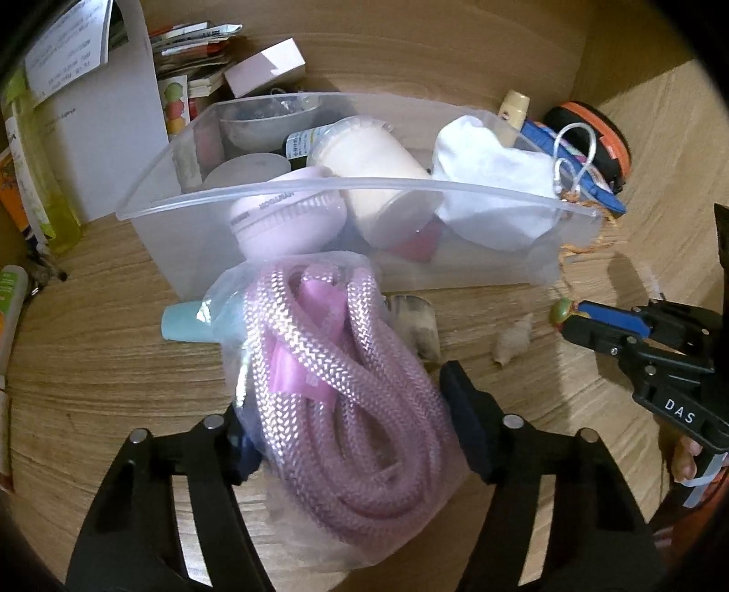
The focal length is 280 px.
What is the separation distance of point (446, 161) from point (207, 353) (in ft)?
0.523

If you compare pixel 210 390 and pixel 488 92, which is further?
pixel 488 92

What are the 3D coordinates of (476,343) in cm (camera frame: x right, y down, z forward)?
(6.3, 2.7, 14.7)

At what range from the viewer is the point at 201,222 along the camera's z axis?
3.75 inches

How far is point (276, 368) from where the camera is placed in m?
0.081

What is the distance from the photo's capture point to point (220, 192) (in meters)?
0.087

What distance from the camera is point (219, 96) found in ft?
0.597

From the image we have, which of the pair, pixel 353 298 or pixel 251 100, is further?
pixel 251 100

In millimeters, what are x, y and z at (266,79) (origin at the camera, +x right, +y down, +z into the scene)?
(-88, -195, 187)

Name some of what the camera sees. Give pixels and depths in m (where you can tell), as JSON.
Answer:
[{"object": "white cloth bag", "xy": [492, 182]}, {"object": "white jar", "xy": [374, 169], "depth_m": 0.134}, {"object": "teal tube", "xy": [187, 324], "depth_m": 0.123}, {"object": "clear plastic bin", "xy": [319, 187]}]

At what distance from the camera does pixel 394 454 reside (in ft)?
0.260

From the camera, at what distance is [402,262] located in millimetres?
140

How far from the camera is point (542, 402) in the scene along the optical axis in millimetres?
126

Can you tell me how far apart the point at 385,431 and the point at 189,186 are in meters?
0.177

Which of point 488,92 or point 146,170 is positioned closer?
point 146,170

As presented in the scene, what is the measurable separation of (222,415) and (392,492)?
0.059 meters

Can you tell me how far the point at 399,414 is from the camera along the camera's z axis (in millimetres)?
85

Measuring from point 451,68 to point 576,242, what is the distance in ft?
0.948
